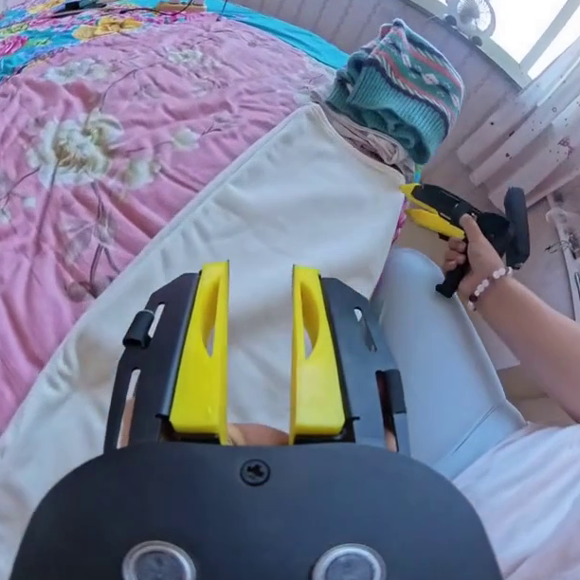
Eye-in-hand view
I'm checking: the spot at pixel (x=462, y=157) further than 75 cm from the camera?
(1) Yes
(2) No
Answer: (1) Yes
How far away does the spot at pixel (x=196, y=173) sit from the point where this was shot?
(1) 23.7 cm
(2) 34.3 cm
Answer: (2) 34.3 cm
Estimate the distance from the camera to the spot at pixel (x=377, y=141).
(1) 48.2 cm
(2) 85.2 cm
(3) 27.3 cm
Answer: (1) 48.2 cm
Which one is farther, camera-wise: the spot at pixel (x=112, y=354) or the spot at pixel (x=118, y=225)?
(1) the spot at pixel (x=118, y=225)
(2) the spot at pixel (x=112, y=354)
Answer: (1) the spot at pixel (x=118, y=225)
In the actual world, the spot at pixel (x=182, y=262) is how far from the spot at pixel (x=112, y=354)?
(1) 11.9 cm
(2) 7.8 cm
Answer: (1) 11.9 cm
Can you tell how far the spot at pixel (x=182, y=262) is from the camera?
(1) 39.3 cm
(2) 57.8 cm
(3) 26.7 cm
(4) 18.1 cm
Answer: (3) 26.7 cm
